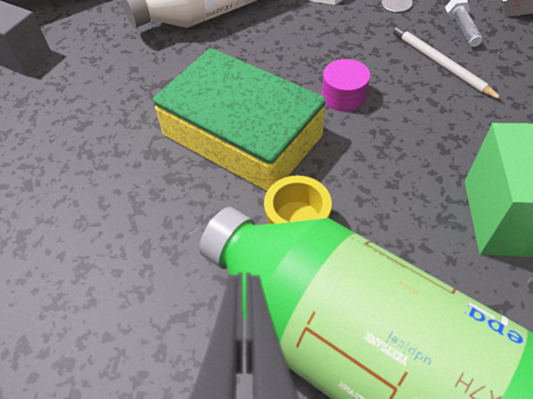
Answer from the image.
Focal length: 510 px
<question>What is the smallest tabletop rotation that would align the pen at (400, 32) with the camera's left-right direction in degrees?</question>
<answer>54°</answer>
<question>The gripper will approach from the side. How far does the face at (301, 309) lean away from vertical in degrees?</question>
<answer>53°</answer>
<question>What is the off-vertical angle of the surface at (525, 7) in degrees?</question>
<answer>0°</answer>
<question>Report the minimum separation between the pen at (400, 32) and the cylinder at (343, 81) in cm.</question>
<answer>6 centimeters</answer>
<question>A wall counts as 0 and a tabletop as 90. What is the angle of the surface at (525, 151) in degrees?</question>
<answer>90°</answer>
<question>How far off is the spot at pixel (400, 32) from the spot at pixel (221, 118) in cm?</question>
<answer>18 centimeters</answer>
